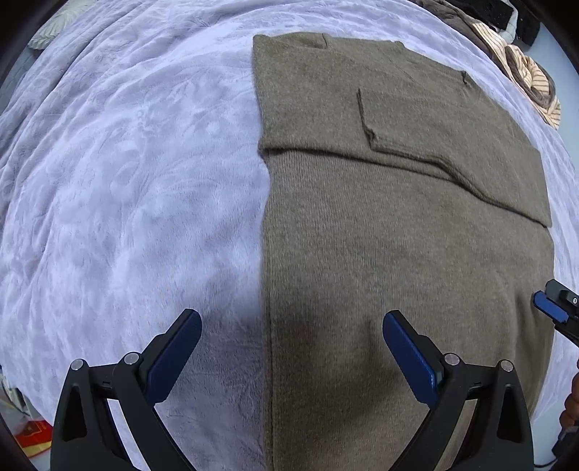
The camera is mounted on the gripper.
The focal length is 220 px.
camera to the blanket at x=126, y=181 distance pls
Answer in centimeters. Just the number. 14.9
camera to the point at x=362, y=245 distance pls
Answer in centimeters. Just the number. 13.7
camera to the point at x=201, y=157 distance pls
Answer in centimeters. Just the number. 15.5
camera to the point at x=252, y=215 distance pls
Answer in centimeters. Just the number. 15.0
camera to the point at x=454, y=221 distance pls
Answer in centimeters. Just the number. 14.7
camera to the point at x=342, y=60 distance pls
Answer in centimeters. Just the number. 17.1
